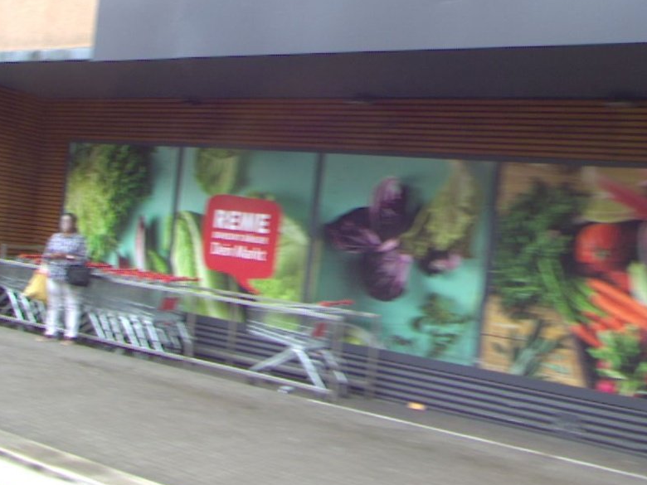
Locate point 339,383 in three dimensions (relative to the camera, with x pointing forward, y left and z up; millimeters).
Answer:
(8880, -175, -1483)

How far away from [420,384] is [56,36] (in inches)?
241

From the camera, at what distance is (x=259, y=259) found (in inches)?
391

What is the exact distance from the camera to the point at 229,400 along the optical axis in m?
7.83

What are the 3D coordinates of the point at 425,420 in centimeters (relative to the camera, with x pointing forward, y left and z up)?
(814, -102, -172)

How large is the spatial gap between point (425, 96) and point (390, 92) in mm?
375

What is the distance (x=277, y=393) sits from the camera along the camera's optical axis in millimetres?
8874

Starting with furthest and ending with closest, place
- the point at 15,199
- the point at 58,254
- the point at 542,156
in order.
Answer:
the point at 15,199 → the point at 58,254 → the point at 542,156

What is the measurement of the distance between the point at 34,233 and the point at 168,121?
293cm

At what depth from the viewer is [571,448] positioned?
7585 mm

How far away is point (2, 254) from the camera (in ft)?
38.2

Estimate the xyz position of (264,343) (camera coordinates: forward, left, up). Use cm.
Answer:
(979, 71, -118)

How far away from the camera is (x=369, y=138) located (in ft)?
30.1

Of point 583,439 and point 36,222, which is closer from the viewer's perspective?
point 583,439

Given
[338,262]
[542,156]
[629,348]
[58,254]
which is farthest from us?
[58,254]

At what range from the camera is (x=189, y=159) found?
10655 millimetres

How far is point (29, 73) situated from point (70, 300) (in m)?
2.73

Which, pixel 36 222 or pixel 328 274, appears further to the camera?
pixel 36 222

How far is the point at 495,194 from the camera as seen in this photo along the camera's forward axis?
837cm

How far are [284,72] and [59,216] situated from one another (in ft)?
16.7

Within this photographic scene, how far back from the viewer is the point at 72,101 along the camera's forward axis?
1188 cm

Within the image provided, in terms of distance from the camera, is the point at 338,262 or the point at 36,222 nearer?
the point at 338,262

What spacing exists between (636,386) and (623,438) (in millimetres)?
495
